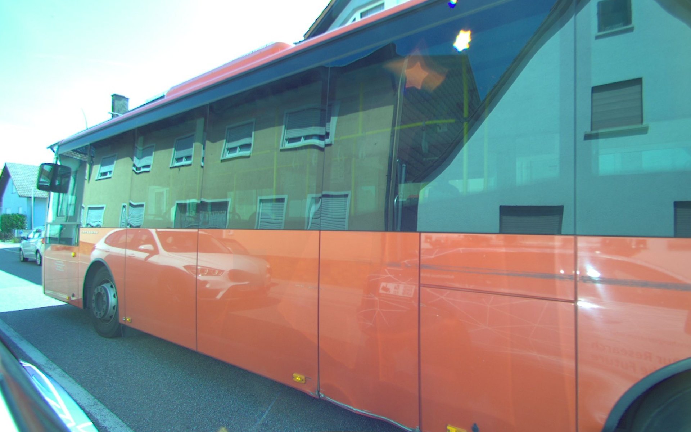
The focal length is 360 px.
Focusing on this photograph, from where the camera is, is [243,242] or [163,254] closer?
[243,242]

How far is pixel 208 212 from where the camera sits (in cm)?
324

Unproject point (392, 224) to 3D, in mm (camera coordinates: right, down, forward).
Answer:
(320, 60, 2195)

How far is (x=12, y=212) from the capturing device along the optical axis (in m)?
38.4

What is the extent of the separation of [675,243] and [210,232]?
311cm

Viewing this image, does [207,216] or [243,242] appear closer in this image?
[243,242]

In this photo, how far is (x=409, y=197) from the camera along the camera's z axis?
214 centimetres

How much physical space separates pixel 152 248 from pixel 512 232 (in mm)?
3571

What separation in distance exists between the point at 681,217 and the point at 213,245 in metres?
3.09

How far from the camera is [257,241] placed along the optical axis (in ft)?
9.54

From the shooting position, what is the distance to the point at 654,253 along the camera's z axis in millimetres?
1455

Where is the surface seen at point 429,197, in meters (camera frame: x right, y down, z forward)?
(0.51, -0.10, 2.03)

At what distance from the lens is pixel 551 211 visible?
1672mm

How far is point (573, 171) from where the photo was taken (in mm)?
1800

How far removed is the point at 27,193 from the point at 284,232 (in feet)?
146

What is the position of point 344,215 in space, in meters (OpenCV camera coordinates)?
(0.03, 0.00, 2.43)

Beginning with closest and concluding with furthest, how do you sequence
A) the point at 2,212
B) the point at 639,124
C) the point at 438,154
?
the point at 639,124, the point at 438,154, the point at 2,212

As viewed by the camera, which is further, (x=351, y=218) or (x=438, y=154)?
(x=351, y=218)

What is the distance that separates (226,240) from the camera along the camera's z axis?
10.2 ft

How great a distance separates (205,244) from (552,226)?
277 centimetres

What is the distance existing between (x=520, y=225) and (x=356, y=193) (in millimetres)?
1015

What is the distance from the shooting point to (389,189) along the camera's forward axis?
2297 millimetres

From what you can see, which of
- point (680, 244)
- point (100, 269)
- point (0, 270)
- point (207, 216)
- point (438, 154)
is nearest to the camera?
point (680, 244)
